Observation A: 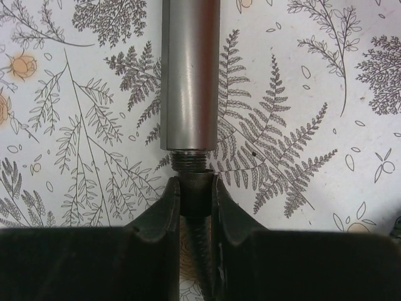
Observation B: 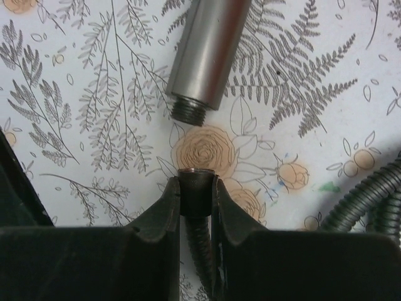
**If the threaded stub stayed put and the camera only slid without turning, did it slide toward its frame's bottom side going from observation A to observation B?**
yes

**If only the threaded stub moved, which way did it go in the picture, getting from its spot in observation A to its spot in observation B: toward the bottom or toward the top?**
toward the top

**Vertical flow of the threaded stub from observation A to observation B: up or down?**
up

